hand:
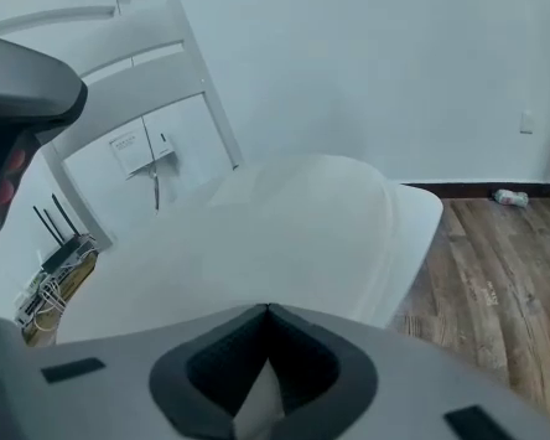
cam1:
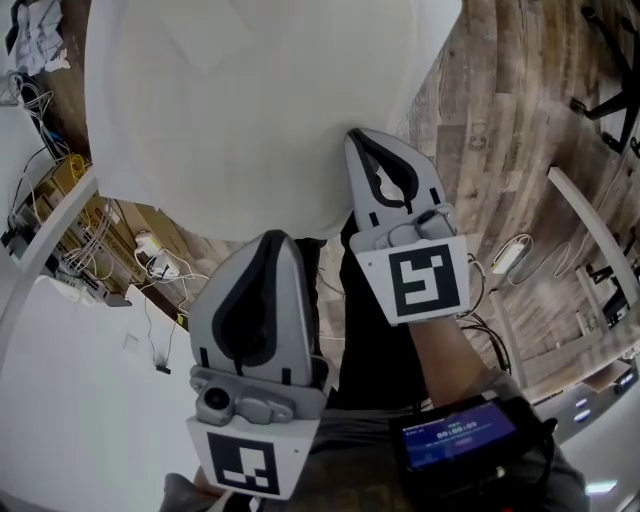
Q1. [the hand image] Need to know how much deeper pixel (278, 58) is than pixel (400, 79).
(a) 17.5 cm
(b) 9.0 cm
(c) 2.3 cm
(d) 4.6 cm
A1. (b)

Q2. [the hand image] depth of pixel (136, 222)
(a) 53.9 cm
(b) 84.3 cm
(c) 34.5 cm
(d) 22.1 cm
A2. (b)

